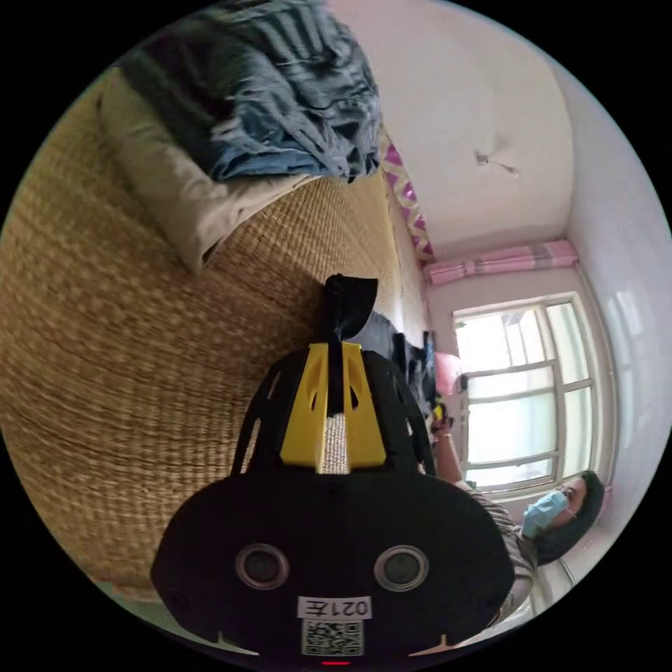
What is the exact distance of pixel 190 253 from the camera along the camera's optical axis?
9.0 cm

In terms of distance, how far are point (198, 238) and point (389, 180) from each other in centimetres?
185.7

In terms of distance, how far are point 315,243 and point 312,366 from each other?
18.0 cm

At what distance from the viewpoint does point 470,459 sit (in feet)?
4.877

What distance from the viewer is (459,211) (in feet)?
4.862

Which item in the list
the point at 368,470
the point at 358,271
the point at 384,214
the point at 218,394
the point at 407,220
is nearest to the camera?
the point at 368,470

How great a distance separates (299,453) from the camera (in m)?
0.062

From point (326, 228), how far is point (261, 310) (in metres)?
0.174

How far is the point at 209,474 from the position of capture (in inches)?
3.54

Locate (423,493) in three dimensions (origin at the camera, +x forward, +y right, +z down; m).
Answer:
(0.044, 0.025, 0.044)

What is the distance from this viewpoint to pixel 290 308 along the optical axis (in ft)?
0.585

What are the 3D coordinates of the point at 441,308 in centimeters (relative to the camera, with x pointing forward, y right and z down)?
(198.0, 112.6, -35.5)

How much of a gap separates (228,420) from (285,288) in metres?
0.121

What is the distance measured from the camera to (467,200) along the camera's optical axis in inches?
52.95

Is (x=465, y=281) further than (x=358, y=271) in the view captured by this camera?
Yes

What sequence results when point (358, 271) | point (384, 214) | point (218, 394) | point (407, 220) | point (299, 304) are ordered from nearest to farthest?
1. point (218, 394)
2. point (299, 304)
3. point (358, 271)
4. point (384, 214)
5. point (407, 220)

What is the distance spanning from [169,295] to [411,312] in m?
0.871

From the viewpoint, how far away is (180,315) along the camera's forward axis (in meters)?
0.095

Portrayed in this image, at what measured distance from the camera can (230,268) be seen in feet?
0.420

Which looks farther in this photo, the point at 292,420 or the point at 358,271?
the point at 358,271

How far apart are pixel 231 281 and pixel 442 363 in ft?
4.938

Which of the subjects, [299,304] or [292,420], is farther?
[299,304]

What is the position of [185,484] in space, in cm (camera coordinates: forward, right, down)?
(7.4, -8.7, 8.2)
